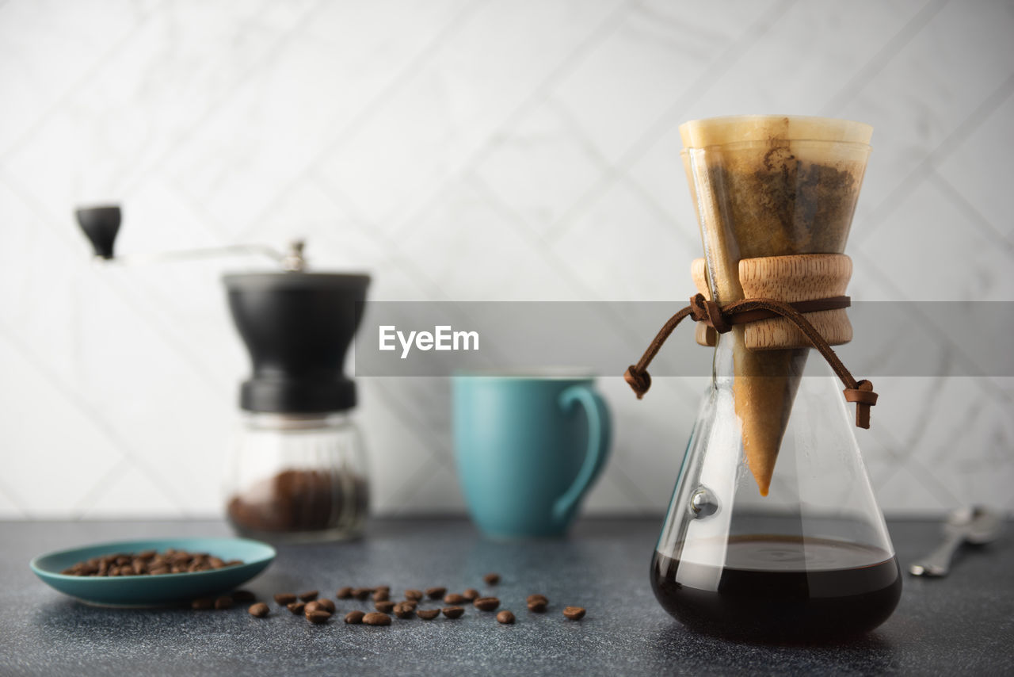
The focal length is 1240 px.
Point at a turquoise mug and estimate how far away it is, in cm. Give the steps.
Pixel: (528, 449)
Endpoints: (516, 536), (539, 373)
Span in pixels = sqrt((539 - 516)^2 + (536 - 373)^2) = 165 px
True span: about 10.2 cm
Depth = focal length * true span / span in pixels = 1240 * 10.2 / 165 = 76.7 cm
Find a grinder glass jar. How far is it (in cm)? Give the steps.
Pixel: (298, 477)
Endpoints: (229, 477), (365, 477)
Span in pixels = 365 - 229 = 136 px
True span: about 8.5 cm
Depth = focal length * true span / span in pixels = 1240 * 8.5 / 136 = 77.5 cm
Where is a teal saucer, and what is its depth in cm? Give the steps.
Pixel: (154, 583)
Endpoints: (39, 576), (270, 562)
Span in pixels = sqrt((270 - 39)^2 + (576 - 562)^2) = 231 px
True span: about 11.1 cm
Depth = focal length * true span / span in pixels = 1240 * 11.1 / 231 = 59.6 cm
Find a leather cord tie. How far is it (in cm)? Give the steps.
Pixel: (760, 314)
Endpoints: (662, 326), (871, 383)
Span in pixels = sqrt((871 - 662)^2 + (383 - 326)^2) = 217 px
True span: about 9.2 cm
Depth = focal length * true span / span in pixels = 1240 * 9.2 / 217 = 52.6 cm
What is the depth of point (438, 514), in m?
0.867
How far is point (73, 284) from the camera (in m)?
0.869
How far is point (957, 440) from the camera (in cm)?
84.1
